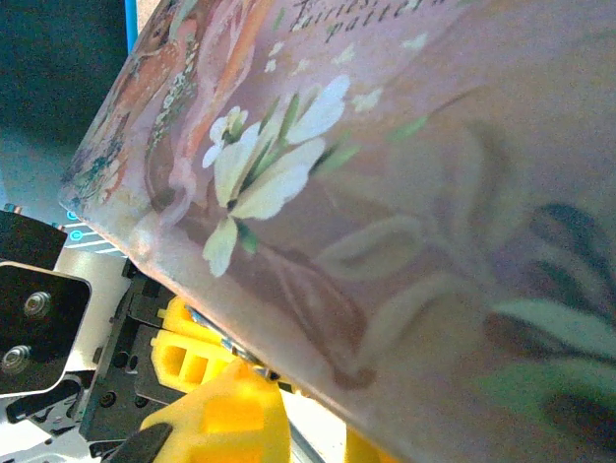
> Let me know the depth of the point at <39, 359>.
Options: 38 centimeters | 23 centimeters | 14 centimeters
14 centimeters
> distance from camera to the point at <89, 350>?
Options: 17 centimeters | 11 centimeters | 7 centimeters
17 centimeters
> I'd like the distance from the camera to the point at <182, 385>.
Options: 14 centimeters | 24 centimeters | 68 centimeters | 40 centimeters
14 centimeters
